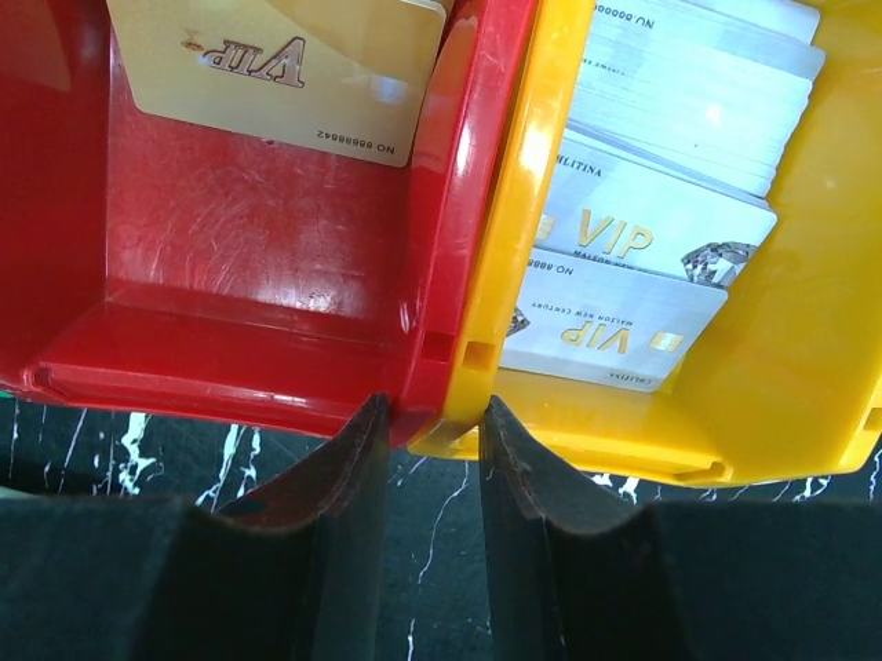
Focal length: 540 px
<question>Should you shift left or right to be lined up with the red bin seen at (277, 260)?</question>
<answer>left</answer>
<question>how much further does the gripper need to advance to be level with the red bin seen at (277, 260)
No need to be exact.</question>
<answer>0.06m</answer>
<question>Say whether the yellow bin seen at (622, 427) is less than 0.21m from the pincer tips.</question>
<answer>yep</answer>
